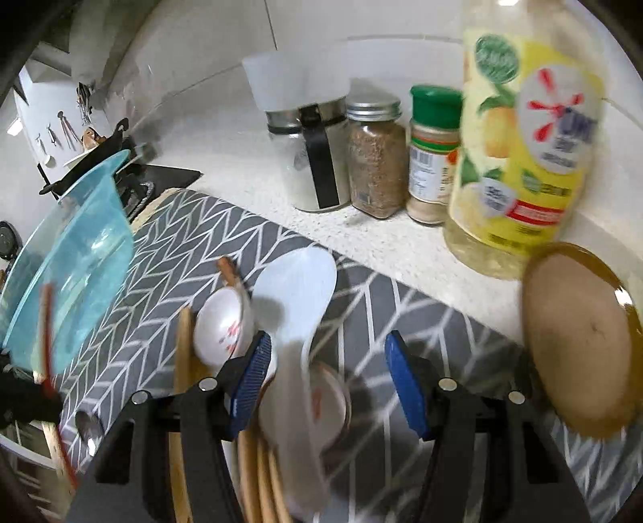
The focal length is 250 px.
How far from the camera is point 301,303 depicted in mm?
165

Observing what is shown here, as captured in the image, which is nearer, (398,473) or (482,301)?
(398,473)

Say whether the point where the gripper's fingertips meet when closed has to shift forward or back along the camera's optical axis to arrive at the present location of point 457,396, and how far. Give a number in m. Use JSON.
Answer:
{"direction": "back", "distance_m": 0.062}

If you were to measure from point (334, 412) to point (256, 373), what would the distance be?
2.19 inches

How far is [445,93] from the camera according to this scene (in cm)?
12.1

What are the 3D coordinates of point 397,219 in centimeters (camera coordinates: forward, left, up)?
(20.9, -6.2, 4.8)

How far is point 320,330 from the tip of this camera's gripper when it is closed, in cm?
2.5

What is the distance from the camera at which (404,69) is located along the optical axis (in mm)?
162

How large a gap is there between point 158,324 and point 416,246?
22.9 cm

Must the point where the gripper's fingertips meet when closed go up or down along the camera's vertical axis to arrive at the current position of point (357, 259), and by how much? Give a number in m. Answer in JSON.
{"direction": "up", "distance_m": 0.047}

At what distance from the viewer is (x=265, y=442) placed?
0.113 metres

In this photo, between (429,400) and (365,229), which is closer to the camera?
(429,400)

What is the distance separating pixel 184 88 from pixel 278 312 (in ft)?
1.685

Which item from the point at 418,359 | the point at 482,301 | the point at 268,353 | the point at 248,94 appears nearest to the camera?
the point at 418,359

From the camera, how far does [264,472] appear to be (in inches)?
3.88

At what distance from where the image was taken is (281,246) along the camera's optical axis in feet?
0.670

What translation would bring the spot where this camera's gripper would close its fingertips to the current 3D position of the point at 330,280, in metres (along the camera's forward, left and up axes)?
(0.041, -0.001, 0.032)

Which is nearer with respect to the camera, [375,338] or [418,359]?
[418,359]

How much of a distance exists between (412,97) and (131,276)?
1.089 feet

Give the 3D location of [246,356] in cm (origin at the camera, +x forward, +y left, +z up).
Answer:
(9.3, 3.3, -3.3)

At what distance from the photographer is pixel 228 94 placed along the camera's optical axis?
303mm

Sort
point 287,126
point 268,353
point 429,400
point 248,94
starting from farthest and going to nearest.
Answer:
point 248,94
point 287,126
point 268,353
point 429,400

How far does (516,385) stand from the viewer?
104 millimetres

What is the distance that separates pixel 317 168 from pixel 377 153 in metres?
0.049

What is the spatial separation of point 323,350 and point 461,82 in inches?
9.48

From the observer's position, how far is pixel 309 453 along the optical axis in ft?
0.356

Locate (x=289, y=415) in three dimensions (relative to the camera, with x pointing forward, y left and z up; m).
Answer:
(0.124, 0.021, -0.080)
